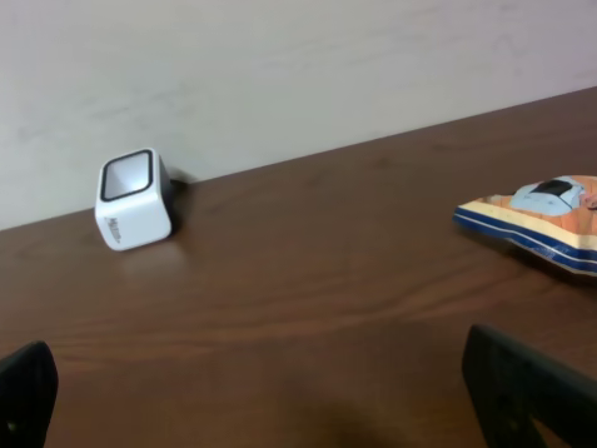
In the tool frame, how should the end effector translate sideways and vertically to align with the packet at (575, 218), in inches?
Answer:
right by 8.6, then down by 1.5
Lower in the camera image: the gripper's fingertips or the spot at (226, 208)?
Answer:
the gripper's fingertips
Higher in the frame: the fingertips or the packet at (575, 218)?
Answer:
the packet at (575, 218)
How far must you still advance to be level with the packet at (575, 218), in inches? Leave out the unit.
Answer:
6.9
